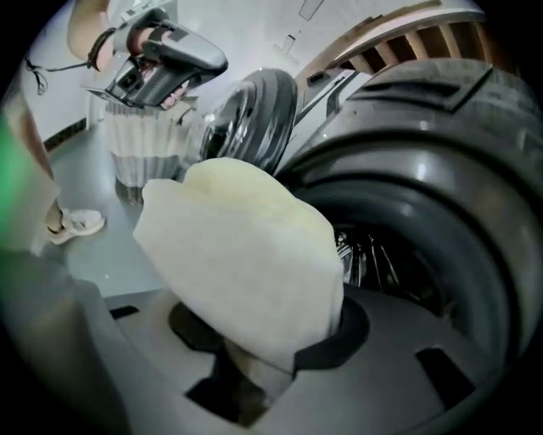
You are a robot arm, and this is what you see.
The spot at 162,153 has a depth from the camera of 354 millimetres.
